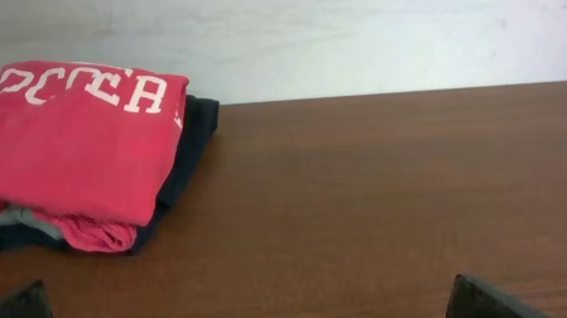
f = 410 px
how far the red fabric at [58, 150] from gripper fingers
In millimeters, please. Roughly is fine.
297 millimetres
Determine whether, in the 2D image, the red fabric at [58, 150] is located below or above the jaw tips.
above
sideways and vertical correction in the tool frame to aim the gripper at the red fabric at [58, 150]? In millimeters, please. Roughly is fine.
left by 162 millimetres, down by 76 millimetres
